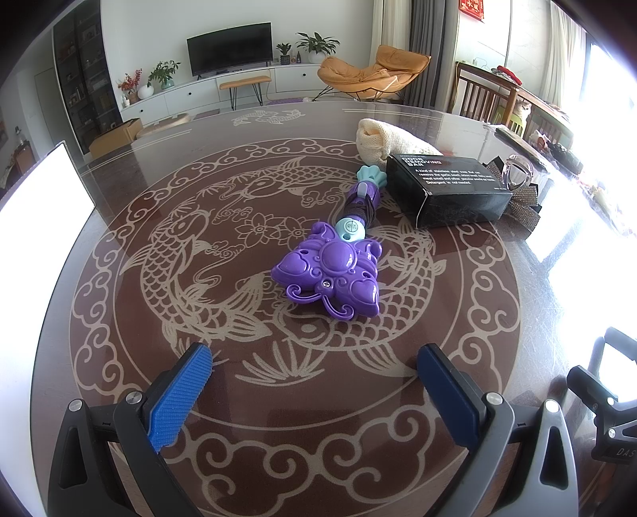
Pixel 458,140 has a depth from the camera of 30.2 cm.
Looking at pixel 117,203 and pixel 326,265, what sits nearer the lens is pixel 326,265.
From where the picture was taken, pixel 342,104 is about 37.4 cm away.
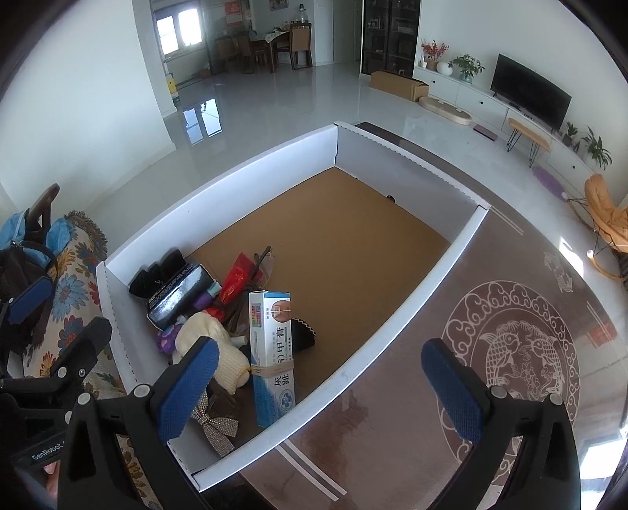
Pixel 209,308 has a depth from the camera of 29.6 cm.
Looking at pixel 316,352 and pixel 411,77, what sits nearer the lens is pixel 316,352.
From where the picture was taken, pixel 307,196 is about 42.7 cm away.
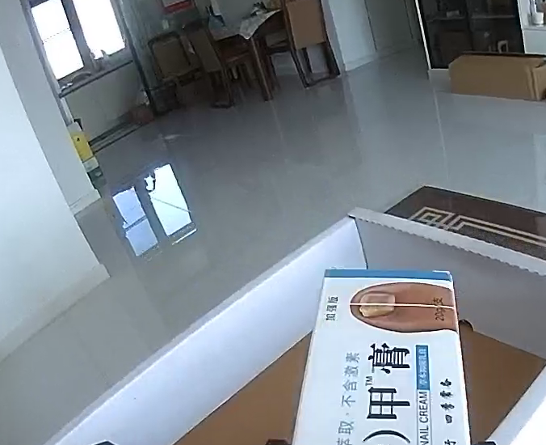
Pixel 254,133 has a depth from the camera of 353.0 cm.
Looking at pixel 432,234 and pixel 48,173, what sits nearer the lens is pixel 432,234.
From where the picture was taken, pixel 307,147 is about 286.5 cm away.
